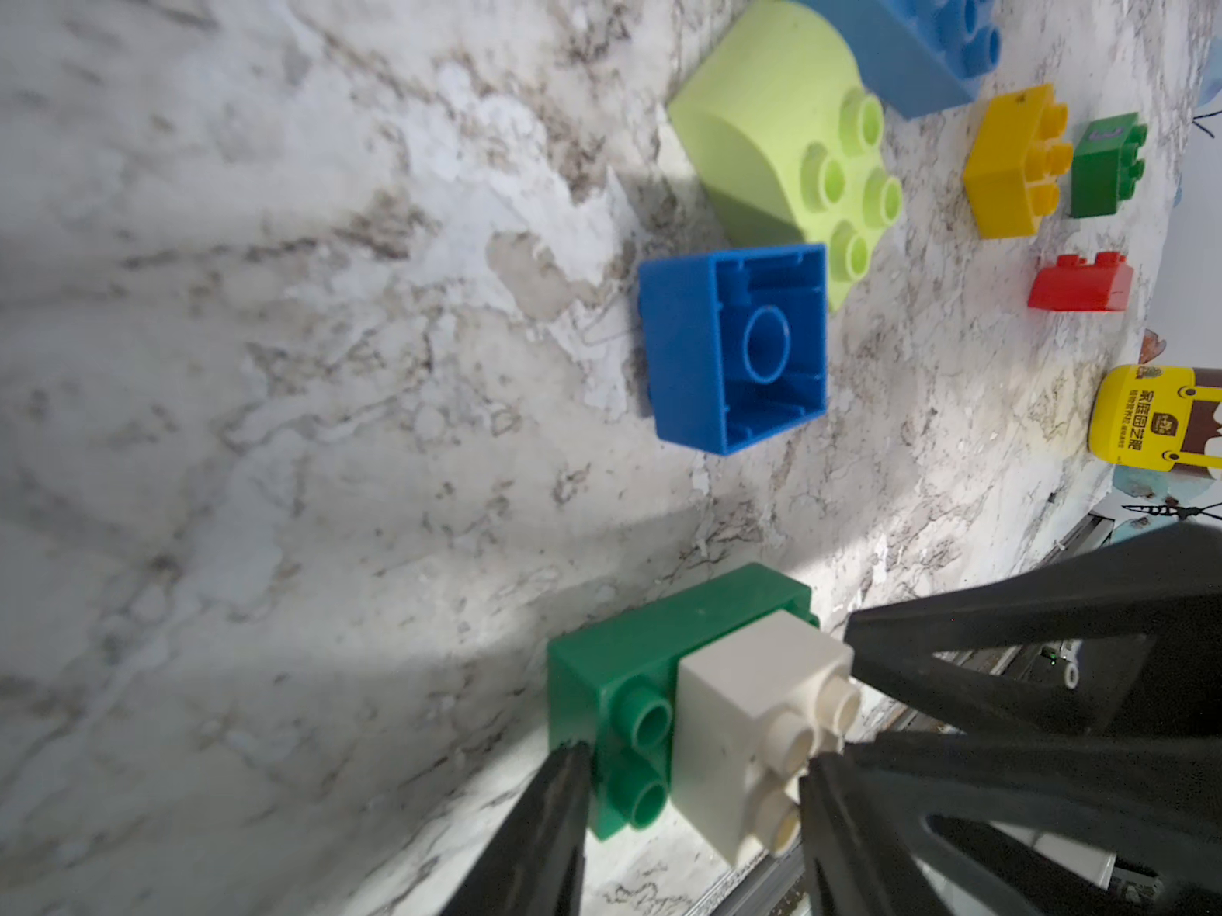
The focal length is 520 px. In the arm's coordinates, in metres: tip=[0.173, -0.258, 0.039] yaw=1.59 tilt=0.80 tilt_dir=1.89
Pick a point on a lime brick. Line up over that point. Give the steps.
Lime brick: at (774, 153)
Going straight down, the gripper lands at: (688, 770)
Offset right in the picture ≈ 0.030 m
Offset up in the picture ≈ 0.101 m
Picture right, in the arm's axes = (cos(yaw), sin(yaw)) = (cos(1.59), sin(1.59)) = (-0.019, 1.000)
Picture up, in the arm's axes = (-sin(yaw), cos(yaw)) = (-1.000, -0.019)
Move = offset right × picture right + offset up × picture up = 0.030 × (-0.019, 1.000) + 0.101 × (-1.000, -0.019) = (-0.102, 0.028) m
New position = tip + move = (0.173, -0.258) + (-0.102, 0.028) = (0.071, -0.230) m
Distance to move = √((-0.102)² + 0.028²) = 0.106 m
Lined up to begin with (within 0.02 m)? 0.106 ≥ 0.02, so no
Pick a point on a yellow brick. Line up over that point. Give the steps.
Yellow brick: at (1010, 161)
Going straight down, the gripper lands at: (688, 770)
Offset right in the picture ≈ 0.158 m
Offset up in the picture ≈ 0.123 m
Picture right, in the arm's axes = (cos(yaw), sin(yaw)) = (cos(1.59), sin(1.59)) = (-0.019, 1.000)
Picture up, in the arm's axes = (-sin(yaw), cos(yaw)) = (-1.000, -0.019)
Move = offset right × picture right + offset up × picture up = 0.158 × (-0.019, 1.000) + 0.123 × (-1.000, -0.019) = (-0.126, 0.156) m
New position = tip + move = (0.173, -0.258) + (-0.126, 0.156) = (0.047, -0.102) m
Distance to move = √((-0.126)² + 0.156²) = 0.201 m
Lined up to begin with (within 0.02 m)? 0.201 ≥ 0.02, so no
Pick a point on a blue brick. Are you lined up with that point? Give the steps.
Blue brick: at (734, 347)
Going straight down, the gripper lands at: (688, 770)
Offset right in the picture ≈ 0.018 m
Offset up in the picture ≈ 0.070 m
Picture right, in the arm's axes = (cos(yaw), sin(yaw)) = (cos(1.59), sin(1.59)) = (-0.019, 1.000)
Picture up, in the arm's axes = (-sin(yaw), cos(yaw)) = (-1.000, -0.019)
Move = offset right × picture right + offset up × picture up = 0.018 × (-0.019, 1.000) + 0.070 × (-1.000, -0.019) = (-0.070, 0.017) m
New position = tip + move = (0.173, -0.258) + (-0.070, 0.017) = (0.103, -0.241) m
Distance to move = √((-0.070)² + 0.017²) = 0.072 m
Lined up (within 0.02 m)? 0.072 ≥ 0.02, so no
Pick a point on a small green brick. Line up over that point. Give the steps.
Small green brick: at (1105, 164)
Going straight down, the gripper lands at: (688, 770)
Offset right in the picture ≈ 0.296 m
Offset up in the picture ≈ 0.146 m
Picture right, in the arm's axes = (cos(yaw), sin(yaw)) = (cos(1.59), sin(1.59)) = (-0.019, 1.000)
Picture up, in the arm's axes = (-sin(yaw), cos(yaw)) = (-1.000, -0.019)
Move = offset right × picture right + offset up × picture up = 0.296 × (-0.019, 1.000) + 0.146 × (-1.000, -0.019) = (-0.152, 0.293) m
New position = tip + move = (0.173, -0.258) + (-0.152, 0.293) = (0.021, 0.035) m
Distance to move = √((-0.152)² + 0.293²) = 0.330 m
Lined up to begin with (within 0.02 m)? 0.330 ≥ 0.02, so no
